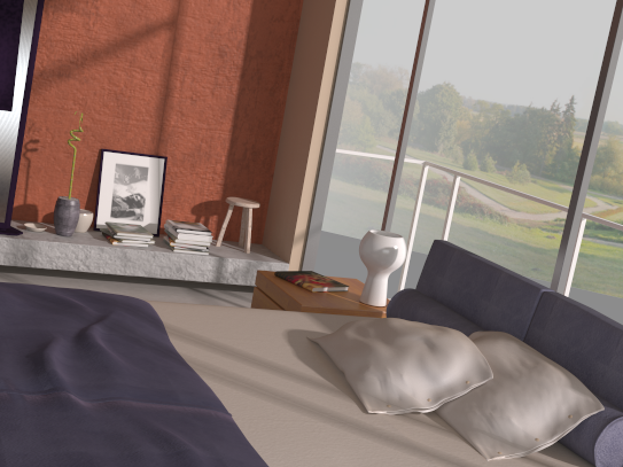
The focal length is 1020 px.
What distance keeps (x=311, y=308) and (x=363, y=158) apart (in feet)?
64.5

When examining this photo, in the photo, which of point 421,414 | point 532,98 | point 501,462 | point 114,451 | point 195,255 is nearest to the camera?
point 114,451

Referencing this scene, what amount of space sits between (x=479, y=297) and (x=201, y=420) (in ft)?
5.29

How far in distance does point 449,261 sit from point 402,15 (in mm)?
19791

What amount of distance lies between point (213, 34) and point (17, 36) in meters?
1.42

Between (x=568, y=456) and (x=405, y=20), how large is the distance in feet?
69.0

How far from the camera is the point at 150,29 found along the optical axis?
22.2 feet

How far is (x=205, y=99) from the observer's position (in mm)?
7027

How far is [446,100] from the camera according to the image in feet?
76.7

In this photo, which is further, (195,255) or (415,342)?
(195,255)

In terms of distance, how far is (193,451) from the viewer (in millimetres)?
2595

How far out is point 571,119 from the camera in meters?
22.6

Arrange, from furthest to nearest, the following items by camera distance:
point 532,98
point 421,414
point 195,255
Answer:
1. point 532,98
2. point 195,255
3. point 421,414

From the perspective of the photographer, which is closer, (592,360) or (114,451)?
(114,451)

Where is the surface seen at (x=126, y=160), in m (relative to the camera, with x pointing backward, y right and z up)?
(-6.89, -1.26, 0.50)

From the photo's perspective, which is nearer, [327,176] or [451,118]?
[327,176]

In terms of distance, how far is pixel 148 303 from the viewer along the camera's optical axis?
4085 mm

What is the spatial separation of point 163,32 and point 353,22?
1276 mm

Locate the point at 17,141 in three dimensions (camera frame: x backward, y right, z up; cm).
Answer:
(-618, -181, 57)

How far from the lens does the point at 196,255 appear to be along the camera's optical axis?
6640 mm

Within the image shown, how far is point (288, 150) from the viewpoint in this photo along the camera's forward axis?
280 inches

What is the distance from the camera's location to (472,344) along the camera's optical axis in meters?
3.54

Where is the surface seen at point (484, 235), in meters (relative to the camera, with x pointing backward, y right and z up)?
(-23.45, 3.94, -0.06)
